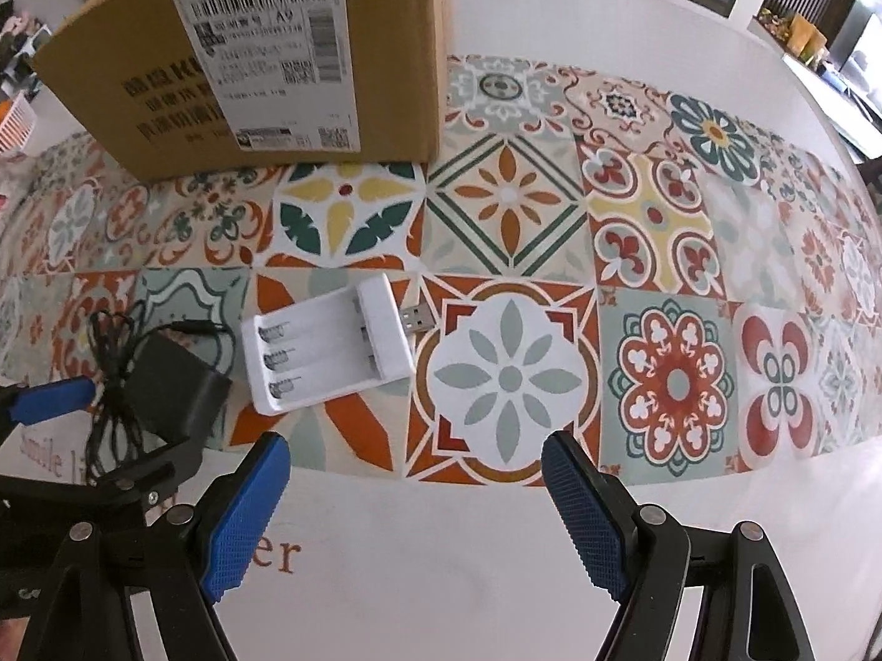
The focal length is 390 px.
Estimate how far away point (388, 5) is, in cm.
10.6
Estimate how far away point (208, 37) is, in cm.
11.3
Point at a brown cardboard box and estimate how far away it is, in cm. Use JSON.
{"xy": [261, 48], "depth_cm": 12.5}
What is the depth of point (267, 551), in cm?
15.7
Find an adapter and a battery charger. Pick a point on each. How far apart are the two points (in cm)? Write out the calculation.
Adapter: at (179, 388), depth ≈ 15.5 cm
Battery charger: at (329, 351), depth ≈ 17.1 cm
Difference across the image ≈ 7.4 cm
Depth difference = 17.1 − 15.5 = 1.6 cm
Total distance = √(difference across the image² + depth difference²) = √(7.4² + 1.6²) = 7.6 cm
